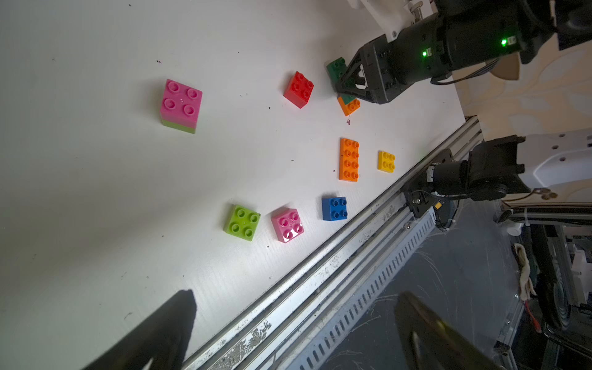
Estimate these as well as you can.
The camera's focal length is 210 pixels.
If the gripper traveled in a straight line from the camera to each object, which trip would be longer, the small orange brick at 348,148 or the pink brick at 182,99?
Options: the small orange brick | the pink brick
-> the small orange brick
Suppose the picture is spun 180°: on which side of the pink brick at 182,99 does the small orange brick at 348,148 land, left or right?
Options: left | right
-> left
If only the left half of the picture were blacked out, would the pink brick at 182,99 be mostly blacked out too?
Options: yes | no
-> yes
